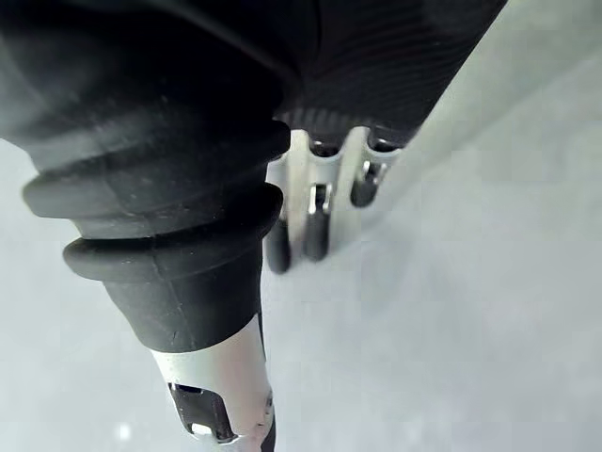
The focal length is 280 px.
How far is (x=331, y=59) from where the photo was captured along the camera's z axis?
7.0cm

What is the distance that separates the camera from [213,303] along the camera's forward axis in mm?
70

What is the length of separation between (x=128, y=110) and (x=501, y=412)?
205 mm

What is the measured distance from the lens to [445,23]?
0.214 ft

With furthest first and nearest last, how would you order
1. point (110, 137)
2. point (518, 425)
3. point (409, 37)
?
point (518, 425), point (409, 37), point (110, 137)

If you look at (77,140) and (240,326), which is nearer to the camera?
(77,140)

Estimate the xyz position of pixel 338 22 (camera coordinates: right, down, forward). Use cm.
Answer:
(1.0, -4.6, 6.1)

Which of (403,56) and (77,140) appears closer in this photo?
(77,140)

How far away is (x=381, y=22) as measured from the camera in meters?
0.06

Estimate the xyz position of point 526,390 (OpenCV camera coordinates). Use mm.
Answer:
(126, 82, 150)

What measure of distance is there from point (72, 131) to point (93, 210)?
14 millimetres

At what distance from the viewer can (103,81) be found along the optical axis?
0.04m

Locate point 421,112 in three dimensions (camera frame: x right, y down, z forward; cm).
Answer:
(4.7, -4.5, 10.1)

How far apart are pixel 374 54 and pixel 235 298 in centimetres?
7.0

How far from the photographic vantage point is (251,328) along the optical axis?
8.6cm

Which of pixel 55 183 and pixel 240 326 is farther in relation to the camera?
pixel 240 326

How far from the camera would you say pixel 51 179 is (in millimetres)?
50

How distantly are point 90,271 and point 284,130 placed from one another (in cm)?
5.1

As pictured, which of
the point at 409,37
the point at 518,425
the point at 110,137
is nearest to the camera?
the point at 110,137

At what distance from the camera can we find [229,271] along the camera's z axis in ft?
0.23

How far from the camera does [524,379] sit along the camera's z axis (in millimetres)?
152

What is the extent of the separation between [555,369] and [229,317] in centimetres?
18.2

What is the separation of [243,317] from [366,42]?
7.5cm
